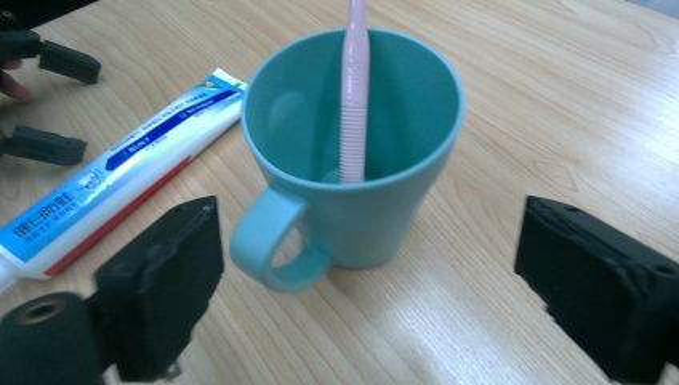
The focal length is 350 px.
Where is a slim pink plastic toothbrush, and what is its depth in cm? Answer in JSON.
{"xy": [357, 44], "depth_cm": 15.2}
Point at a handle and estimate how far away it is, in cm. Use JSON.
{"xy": [274, 214], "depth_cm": 11.9}
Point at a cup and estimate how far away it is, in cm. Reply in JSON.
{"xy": [349, 218], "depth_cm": 13.1}
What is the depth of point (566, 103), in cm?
25.7
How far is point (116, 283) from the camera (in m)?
0.060
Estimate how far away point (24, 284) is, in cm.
21.3
